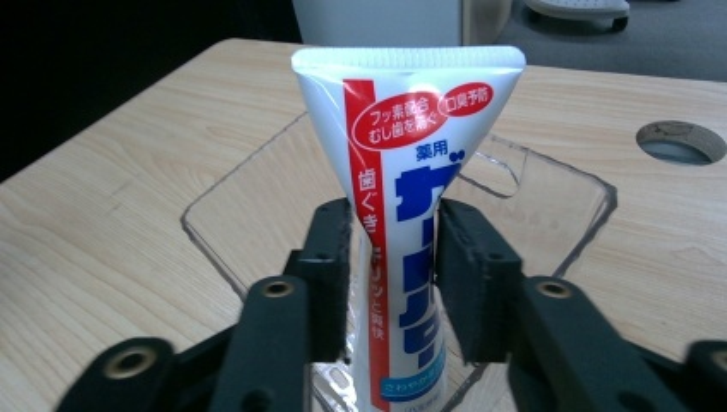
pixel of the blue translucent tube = No blue translucent tube in view.
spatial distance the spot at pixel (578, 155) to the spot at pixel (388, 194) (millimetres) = 233
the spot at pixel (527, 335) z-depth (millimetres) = 67
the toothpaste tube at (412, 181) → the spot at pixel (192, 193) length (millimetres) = 273
